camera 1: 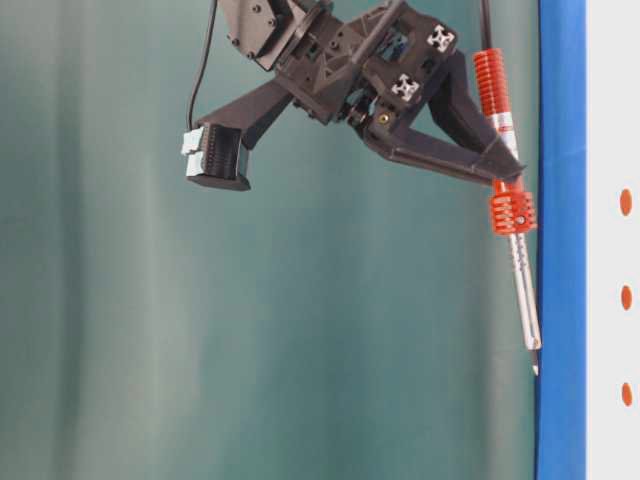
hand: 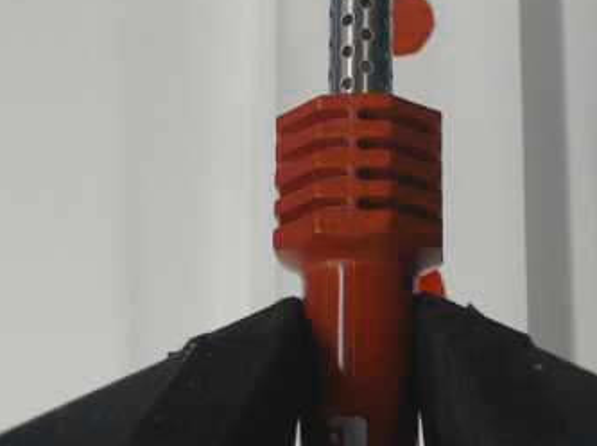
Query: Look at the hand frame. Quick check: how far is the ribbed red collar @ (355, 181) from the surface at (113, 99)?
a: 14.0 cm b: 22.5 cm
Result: a
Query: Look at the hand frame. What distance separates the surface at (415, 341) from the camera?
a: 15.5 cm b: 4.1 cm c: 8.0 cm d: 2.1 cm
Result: a
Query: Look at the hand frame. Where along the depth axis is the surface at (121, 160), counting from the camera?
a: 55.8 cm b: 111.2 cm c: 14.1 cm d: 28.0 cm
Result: d
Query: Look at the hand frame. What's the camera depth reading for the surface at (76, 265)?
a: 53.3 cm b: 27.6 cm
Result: b
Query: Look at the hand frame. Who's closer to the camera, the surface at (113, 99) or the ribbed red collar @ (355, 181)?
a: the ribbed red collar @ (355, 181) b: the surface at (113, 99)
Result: a
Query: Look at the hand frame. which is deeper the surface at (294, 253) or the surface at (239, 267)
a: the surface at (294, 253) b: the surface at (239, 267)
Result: b
